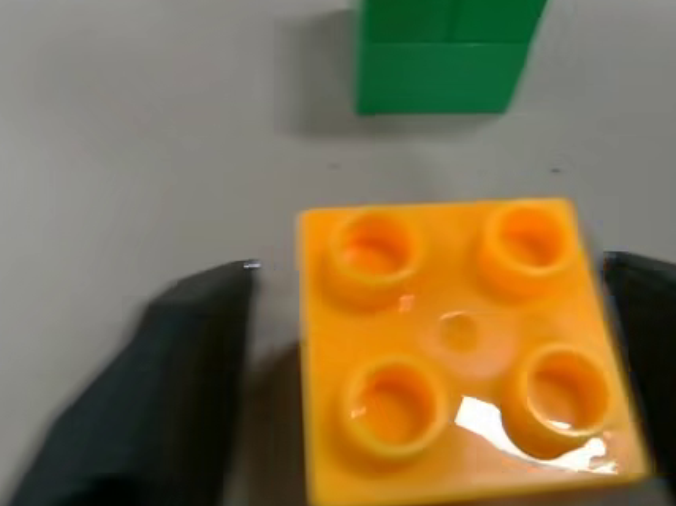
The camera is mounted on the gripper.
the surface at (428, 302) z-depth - 77 millimetres.
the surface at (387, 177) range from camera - 117 millimetres.
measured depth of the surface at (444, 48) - 109 millimetres.
